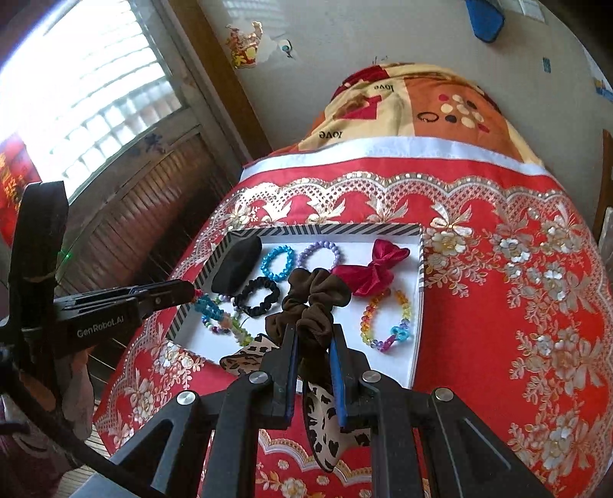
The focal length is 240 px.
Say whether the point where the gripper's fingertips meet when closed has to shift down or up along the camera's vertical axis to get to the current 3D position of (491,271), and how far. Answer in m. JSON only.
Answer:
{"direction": "up", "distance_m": 0.037}

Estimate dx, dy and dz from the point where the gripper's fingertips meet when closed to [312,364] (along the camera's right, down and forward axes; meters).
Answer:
(0.001, 0.013, -0.011)

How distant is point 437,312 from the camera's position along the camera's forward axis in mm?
234

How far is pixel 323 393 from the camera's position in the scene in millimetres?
109

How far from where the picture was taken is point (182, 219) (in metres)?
0.611

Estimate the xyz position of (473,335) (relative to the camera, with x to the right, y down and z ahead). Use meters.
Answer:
(0.176, 0.067, 0.201)

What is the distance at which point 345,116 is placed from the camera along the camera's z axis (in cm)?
44.0

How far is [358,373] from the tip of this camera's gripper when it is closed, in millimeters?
49

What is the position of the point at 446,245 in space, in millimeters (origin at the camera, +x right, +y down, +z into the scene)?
(190, -37, 284)

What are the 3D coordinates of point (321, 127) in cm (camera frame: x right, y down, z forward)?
(3.0, -33.4, 47.5)

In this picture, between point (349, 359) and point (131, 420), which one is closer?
point (349, 359)

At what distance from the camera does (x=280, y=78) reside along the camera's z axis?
57.6 cm

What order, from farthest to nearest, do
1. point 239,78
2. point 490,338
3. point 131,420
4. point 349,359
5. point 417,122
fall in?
1. point 239,78
2. point 417,122
3. point 131,420
4. point 490,338
5. point 349,359

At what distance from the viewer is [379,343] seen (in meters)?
0.230

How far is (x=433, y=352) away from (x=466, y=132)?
0.401 meters

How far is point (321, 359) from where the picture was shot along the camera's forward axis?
11.9 centimetres

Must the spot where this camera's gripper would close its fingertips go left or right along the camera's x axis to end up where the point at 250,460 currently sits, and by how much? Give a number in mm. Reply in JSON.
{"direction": "left", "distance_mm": 16}

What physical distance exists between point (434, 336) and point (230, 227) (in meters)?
0.445

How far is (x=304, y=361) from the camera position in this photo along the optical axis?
119mm

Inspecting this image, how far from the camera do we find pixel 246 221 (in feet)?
1.585

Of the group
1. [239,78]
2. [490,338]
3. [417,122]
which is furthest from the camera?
[239,78]

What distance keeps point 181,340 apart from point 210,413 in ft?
0.996

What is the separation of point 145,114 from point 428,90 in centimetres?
74.1

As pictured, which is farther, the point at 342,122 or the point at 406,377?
the point at 342,122

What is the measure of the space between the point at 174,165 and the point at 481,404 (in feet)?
2.619

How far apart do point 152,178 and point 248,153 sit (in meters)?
0.378

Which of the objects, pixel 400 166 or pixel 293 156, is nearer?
pixel 400 166
